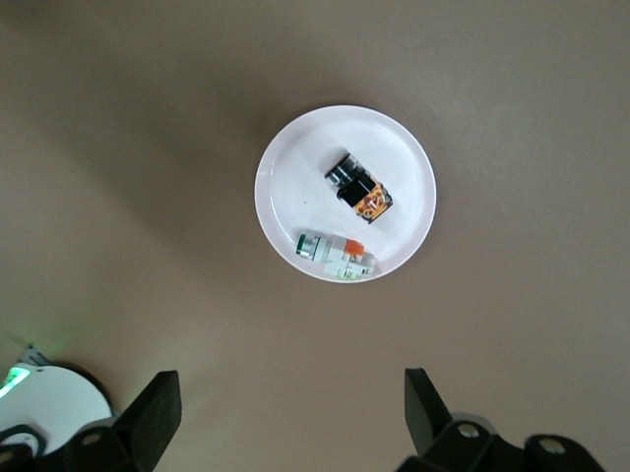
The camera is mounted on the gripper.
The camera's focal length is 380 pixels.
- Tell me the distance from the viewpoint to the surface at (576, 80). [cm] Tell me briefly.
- Depth: 33.4 cm.
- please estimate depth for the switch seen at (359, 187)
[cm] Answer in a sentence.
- The switch seen at (359, 187) sits about 36.6 cm away.
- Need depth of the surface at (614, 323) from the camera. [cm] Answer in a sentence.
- It's roughly 40.1 cm from the lens.
